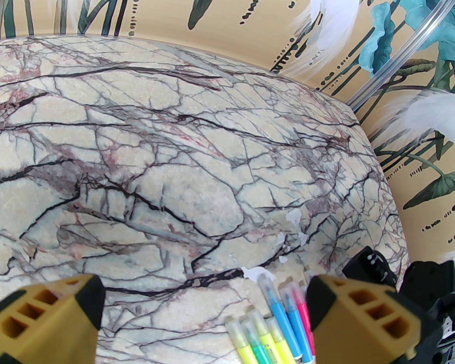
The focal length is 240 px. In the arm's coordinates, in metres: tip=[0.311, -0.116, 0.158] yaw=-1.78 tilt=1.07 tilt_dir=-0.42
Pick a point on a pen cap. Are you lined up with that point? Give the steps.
Pen cap: pixel (234, 329)
Going straight down, the gripper lands at: (142, 295)
Error right in the picture ~ 0.099 m
Error up in the picture ~ -0.038 m
Picture right, in the arm's axes = (cos(yaw), sin(yaw)) = (cos(-1.78), sin(-1.78)) = (-0.208, -0.978)
Picture up, in the arm's axes = (-sin(yaw), cos(yaw)) = (0.978, -0.208)
Move = error right * picture right + error up * picture up = 0.099 * (-0.208, -0.978) + (-0.038) * (0.978, -0.208) = (-0.058, -0.089) m
Target = tip + move = (0.311, -0.116) + (-0.058, -0.089) = (0.253, -0.205) m
Distance to move = sqrt((-0.058)**2 + (-0.089)**2) = 0.106 m
Lined up (within 0.02 m)? 0.106 >= 0.02, so no
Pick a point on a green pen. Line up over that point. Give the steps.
Green pen: pixel (249, 327)
Going straight down, the gripper lands at: (142, 295)
Error right in the picture ~ 0.117 m
Error up in the picture ~ -0.040 m
Picture right, in the arm's axes = (cos(yaw), sin(yaw)) = (cos(-1.78), sin(-1.78)) = (-0.208, -0.978)
Picture up, in the arm's axes = (-sin(yaw), cos(yaw)) = (0.978, -0.208)
Move = error right * picture right + error up * picture up = 0.117 * (-0.208, -0.978) + (-0.040) * (0.978, -0.208) = (-0.063, -0.106) m
Target = tip + move = (0.311, -0.116) + (-0.063, -0.106) = (0.248, -0.222) m
Distance to move = sqrt((-0.063)**2 + (-0.106)**2) = 0.123 m
Lined up to begin with (within 0.02 m)? 0.123 >= 0.02, so no
